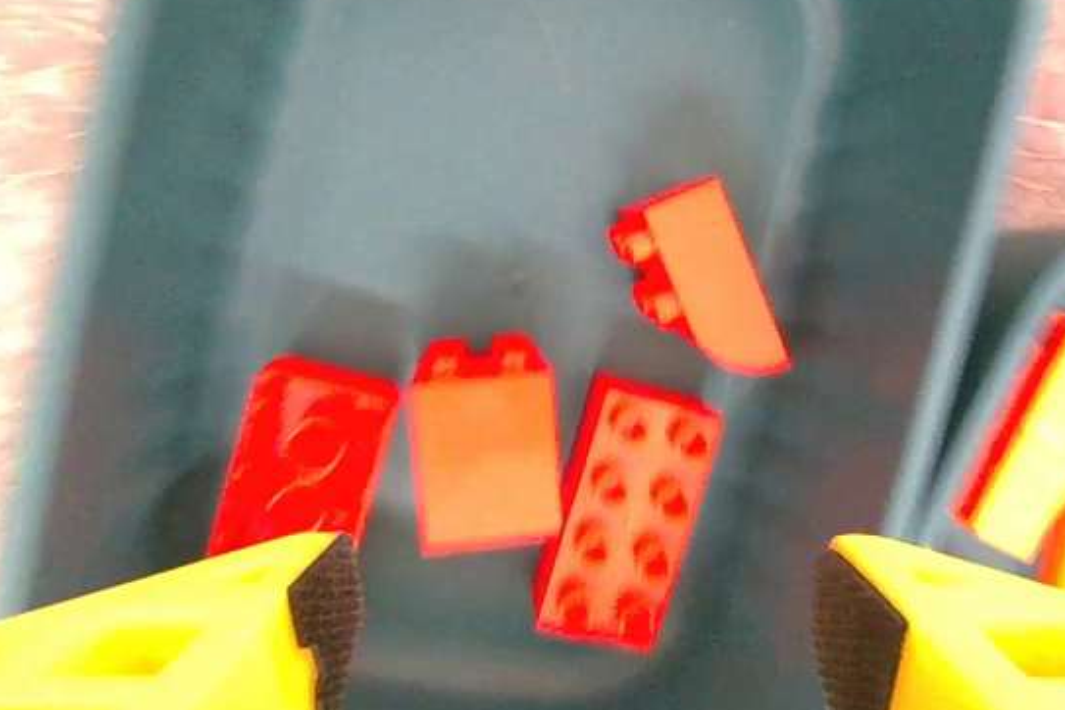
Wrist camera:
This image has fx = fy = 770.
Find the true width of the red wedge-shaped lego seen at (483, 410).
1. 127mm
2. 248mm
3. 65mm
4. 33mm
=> 4
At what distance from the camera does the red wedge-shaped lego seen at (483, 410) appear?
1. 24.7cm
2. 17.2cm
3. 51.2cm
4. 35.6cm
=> 2
